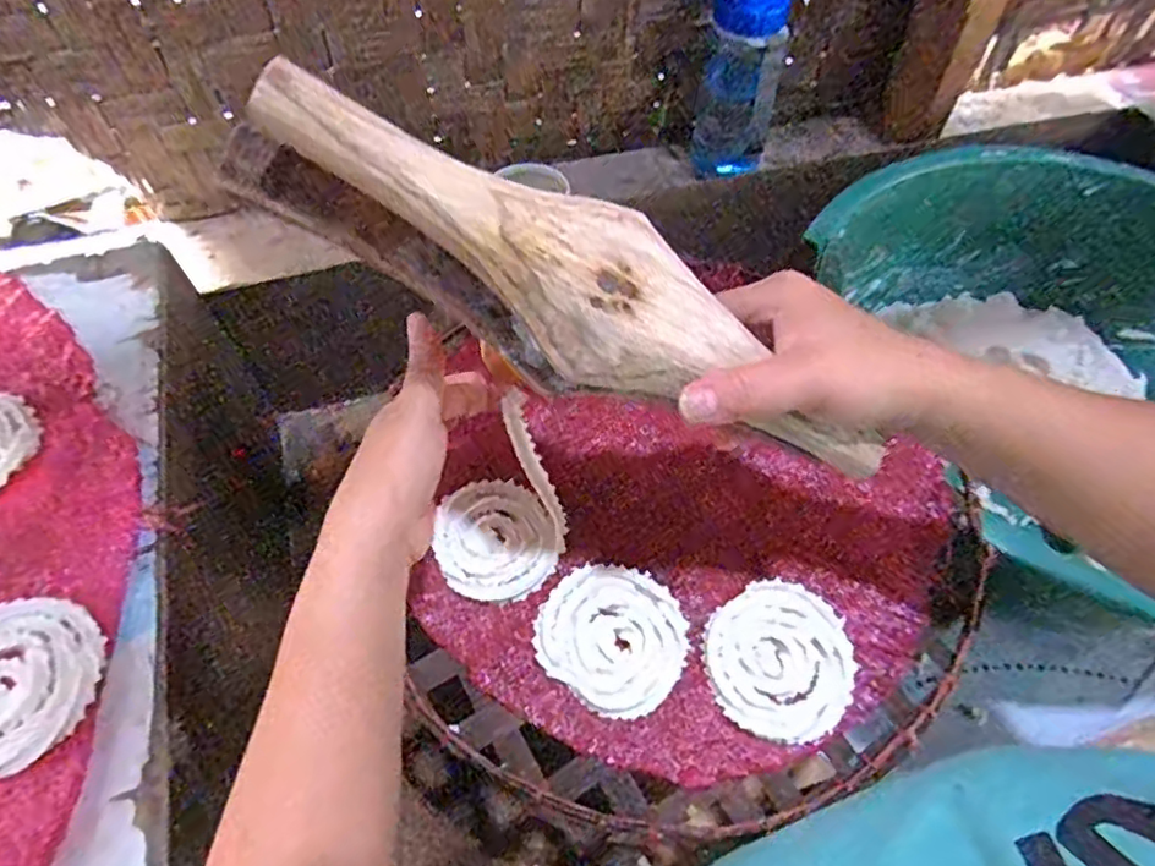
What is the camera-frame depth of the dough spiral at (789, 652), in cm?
39.7
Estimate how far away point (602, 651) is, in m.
0.40
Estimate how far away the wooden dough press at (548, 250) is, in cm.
28.9
